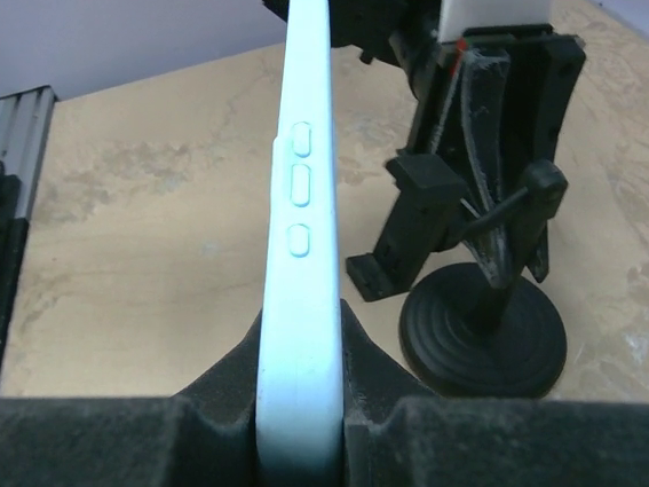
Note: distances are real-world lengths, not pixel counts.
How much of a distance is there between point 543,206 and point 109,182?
445 mm

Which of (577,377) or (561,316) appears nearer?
(577,377)

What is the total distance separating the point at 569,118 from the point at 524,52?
29.1cm

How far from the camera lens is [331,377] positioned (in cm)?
6.8

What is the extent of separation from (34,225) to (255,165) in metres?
0.235

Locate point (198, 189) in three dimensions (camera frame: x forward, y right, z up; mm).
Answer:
(503, -128, 54)

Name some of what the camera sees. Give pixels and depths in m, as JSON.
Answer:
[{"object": "phone", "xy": [299, 203], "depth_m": 0.090}]

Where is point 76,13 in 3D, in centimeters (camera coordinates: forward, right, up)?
(61.7, -31.1, 28.8)

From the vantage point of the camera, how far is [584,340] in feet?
1.132

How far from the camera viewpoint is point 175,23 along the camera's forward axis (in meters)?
0.649

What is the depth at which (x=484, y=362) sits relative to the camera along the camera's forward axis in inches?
12.96

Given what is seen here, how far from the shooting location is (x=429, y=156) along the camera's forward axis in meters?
0.271

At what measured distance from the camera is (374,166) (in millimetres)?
491

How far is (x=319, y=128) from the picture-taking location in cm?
10.4

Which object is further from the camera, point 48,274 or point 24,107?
point 24,107

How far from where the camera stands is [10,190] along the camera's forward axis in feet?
1.723

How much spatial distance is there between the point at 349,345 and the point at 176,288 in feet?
1.143
